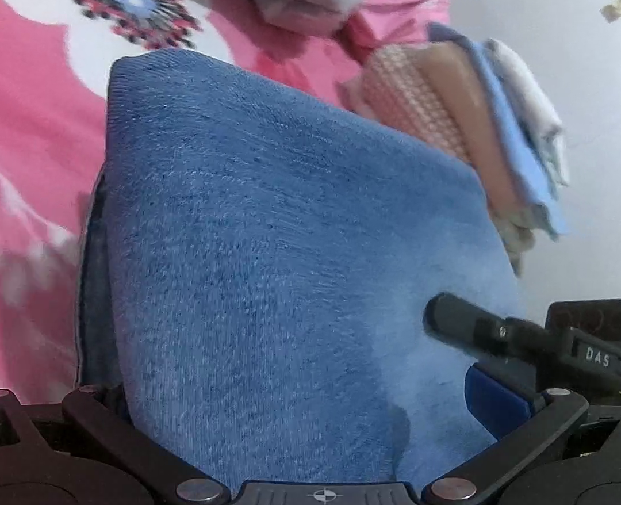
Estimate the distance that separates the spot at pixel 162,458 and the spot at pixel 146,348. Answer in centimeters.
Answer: About 2.8 cm.
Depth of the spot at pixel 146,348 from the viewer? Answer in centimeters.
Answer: About 9.0 cm.
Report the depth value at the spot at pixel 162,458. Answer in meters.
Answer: About 0.070 m.
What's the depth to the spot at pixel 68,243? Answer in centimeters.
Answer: About 17.0 cm.
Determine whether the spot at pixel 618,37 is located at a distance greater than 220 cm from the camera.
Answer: No.
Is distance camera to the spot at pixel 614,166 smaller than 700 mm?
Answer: No.
